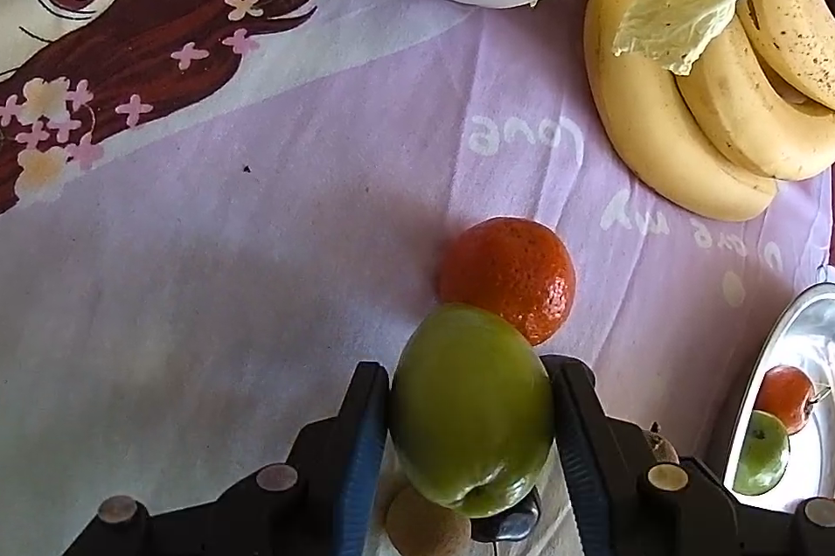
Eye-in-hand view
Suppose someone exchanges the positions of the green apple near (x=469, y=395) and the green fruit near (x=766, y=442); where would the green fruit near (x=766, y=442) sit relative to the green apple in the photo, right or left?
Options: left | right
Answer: left
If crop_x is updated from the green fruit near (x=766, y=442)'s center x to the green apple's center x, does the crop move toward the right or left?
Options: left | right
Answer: left
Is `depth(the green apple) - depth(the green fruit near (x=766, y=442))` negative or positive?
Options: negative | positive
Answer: negative
